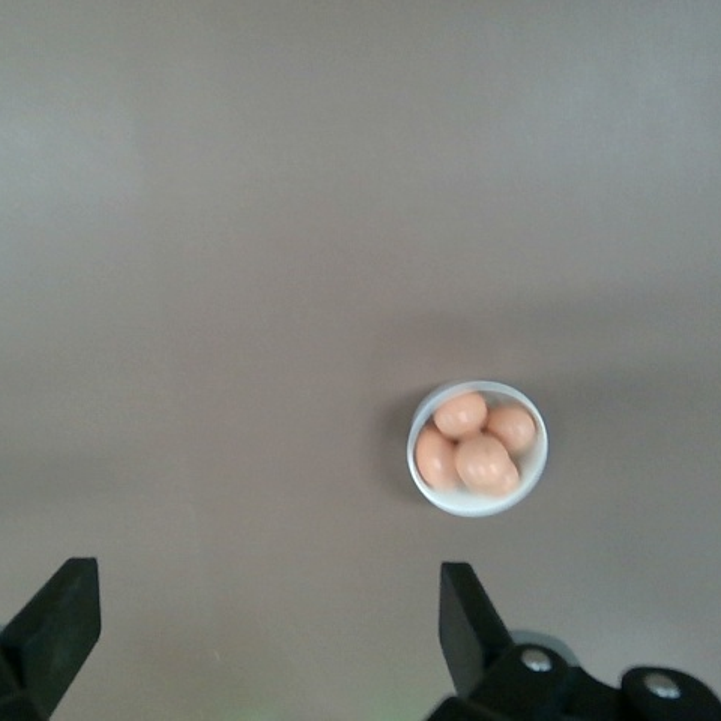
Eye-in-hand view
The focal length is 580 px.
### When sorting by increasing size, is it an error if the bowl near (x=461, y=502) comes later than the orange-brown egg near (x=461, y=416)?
no

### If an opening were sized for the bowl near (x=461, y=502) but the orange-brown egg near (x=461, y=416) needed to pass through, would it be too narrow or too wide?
too wide

